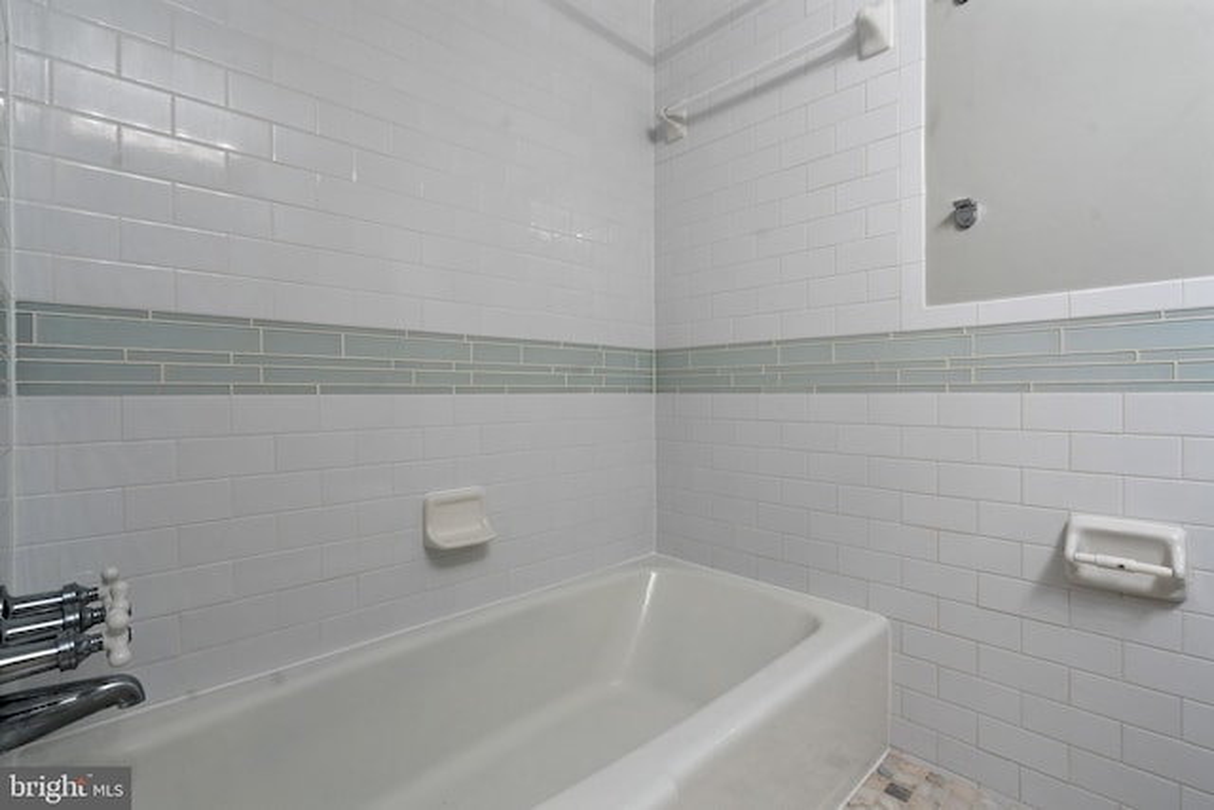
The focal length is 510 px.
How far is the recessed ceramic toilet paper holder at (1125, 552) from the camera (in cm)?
107.6
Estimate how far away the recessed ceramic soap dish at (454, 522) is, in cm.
146.5
